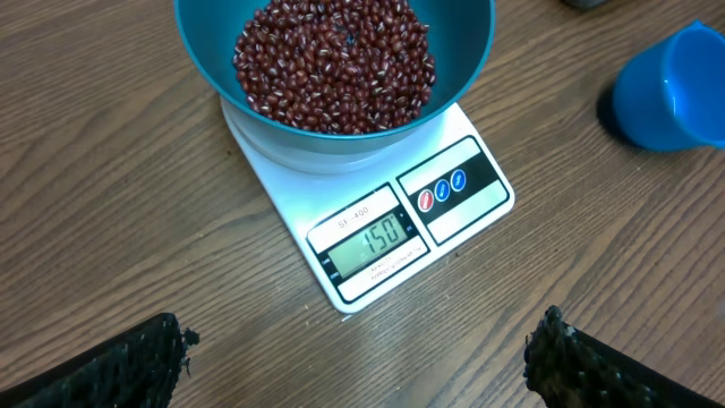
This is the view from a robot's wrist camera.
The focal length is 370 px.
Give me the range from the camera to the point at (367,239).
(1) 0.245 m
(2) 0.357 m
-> 1
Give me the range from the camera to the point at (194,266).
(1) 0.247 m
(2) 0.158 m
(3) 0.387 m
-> 1
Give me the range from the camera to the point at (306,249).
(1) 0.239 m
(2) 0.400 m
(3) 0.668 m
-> 1
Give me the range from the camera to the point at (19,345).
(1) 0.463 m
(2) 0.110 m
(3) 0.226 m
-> 3
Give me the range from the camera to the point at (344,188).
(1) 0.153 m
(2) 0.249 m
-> 2
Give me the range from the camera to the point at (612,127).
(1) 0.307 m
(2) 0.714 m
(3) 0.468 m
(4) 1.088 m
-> 1
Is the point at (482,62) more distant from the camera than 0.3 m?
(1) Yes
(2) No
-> 2
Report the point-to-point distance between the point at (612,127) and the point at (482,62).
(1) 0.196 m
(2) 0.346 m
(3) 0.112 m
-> 1
